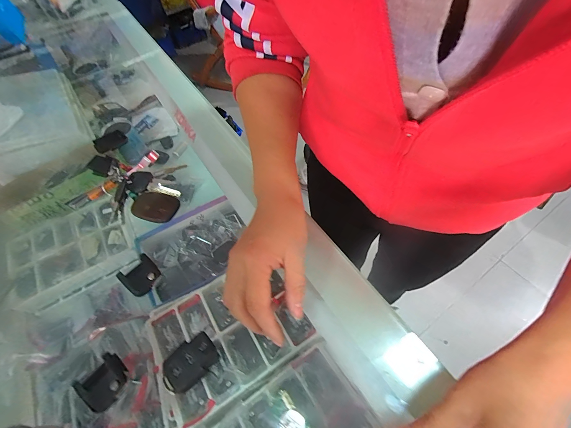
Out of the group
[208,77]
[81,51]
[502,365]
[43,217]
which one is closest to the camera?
[502,365]

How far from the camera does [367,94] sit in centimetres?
17.1

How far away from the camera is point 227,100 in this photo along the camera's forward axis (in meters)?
1.729

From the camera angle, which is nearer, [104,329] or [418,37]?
[418,37]

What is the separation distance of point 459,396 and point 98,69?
4.249 feet

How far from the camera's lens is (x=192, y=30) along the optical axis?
6.987 feet

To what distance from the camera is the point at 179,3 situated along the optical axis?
198.2 cm

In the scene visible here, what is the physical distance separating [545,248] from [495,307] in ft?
1.002

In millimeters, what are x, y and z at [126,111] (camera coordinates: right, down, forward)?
(-524, -337, 871)

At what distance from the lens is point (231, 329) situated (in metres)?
0.424

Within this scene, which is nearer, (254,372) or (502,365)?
(502,365)

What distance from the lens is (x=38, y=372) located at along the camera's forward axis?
0.448m

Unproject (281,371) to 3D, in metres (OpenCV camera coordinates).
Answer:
(-0.006, 0.219, 0.366)

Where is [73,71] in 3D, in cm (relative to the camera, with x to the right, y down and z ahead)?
(-67.7, -45.5, 84.3)

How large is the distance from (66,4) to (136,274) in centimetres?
75.8

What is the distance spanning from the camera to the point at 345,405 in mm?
343

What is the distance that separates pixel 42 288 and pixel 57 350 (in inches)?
4.72

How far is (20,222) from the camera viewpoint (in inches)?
23.18

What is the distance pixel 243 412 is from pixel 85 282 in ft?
1.436

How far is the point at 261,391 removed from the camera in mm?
356

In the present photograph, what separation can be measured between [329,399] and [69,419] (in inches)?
15.55

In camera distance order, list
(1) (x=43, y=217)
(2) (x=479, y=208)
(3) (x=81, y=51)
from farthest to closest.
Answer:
(3) (x=81, y=51), (1) (x=43, y=217), (2) (x=479, y=208)

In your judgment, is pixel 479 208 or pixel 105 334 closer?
pixel 479 208
